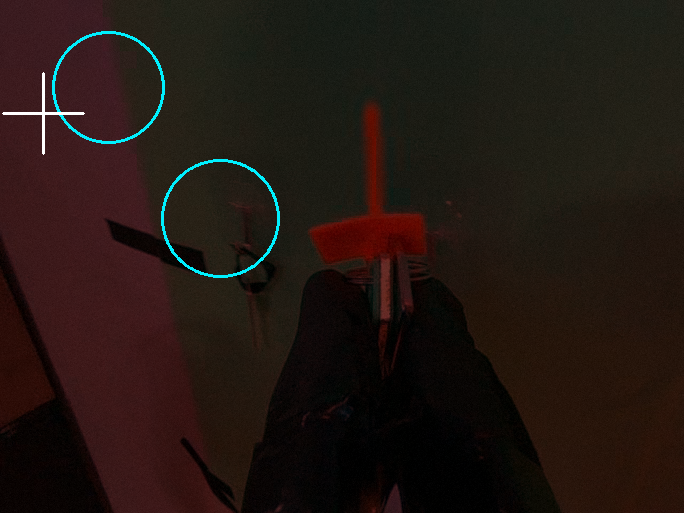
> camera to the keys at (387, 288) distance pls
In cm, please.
About 8.6 centimeters
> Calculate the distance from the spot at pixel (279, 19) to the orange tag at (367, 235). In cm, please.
About 10.3 centimeters
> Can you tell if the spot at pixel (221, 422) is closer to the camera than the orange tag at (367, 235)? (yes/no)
No
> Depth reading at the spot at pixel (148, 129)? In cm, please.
About 22.8 centimeters
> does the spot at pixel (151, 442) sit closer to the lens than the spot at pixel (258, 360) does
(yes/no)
No
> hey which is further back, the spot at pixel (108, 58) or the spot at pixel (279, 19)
The spot at pixel (108, 58)
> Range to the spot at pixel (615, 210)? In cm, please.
About 11.9 centimeters
